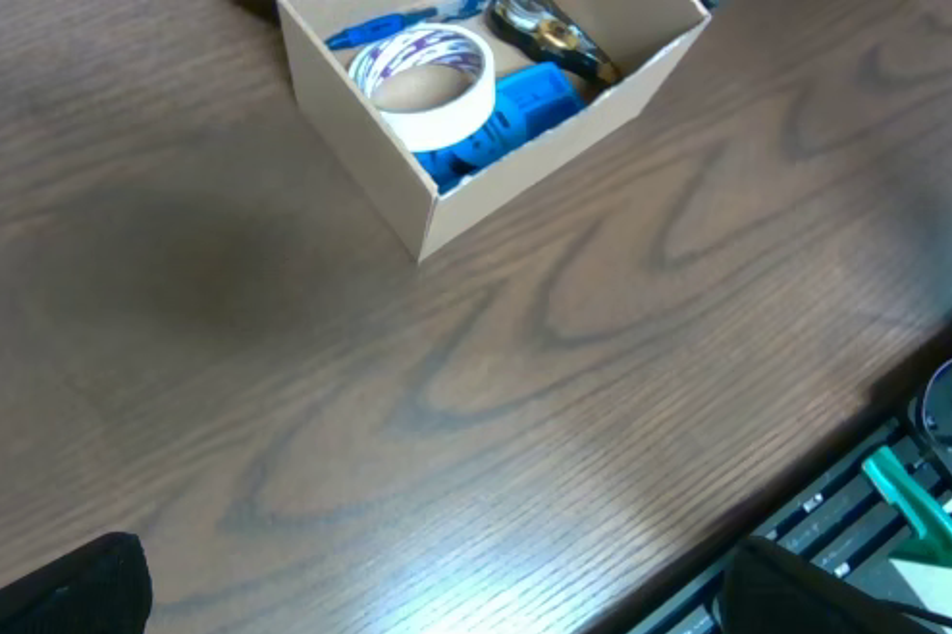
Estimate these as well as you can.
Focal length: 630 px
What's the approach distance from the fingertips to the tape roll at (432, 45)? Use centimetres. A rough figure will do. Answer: 38cm forward.
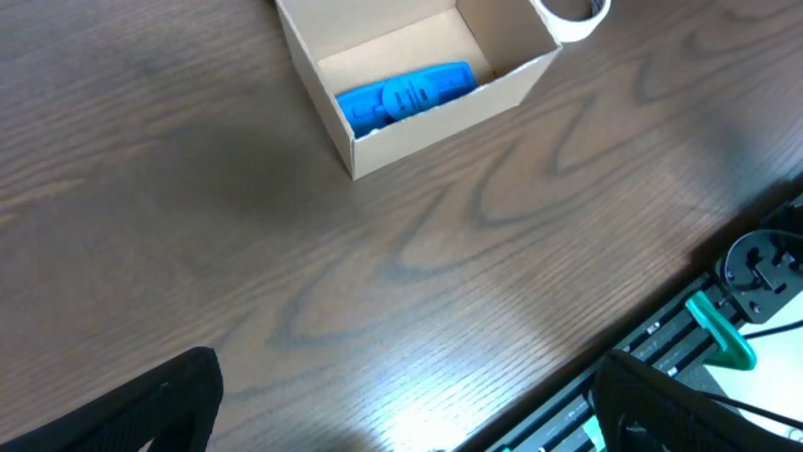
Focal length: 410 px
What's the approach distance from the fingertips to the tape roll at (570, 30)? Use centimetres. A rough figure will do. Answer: 41cm forward.
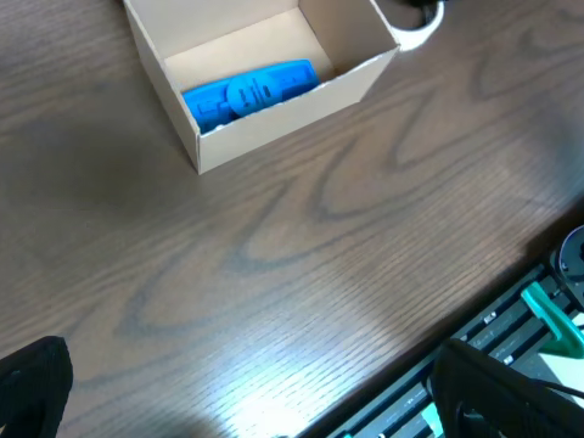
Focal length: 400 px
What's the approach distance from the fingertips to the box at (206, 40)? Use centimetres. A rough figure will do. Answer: 39cm forward.
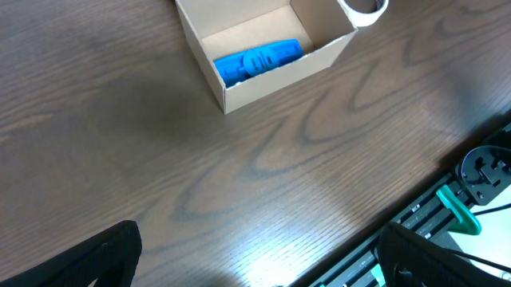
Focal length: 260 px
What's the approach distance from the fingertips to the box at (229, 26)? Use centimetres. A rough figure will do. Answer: 39cm forward.
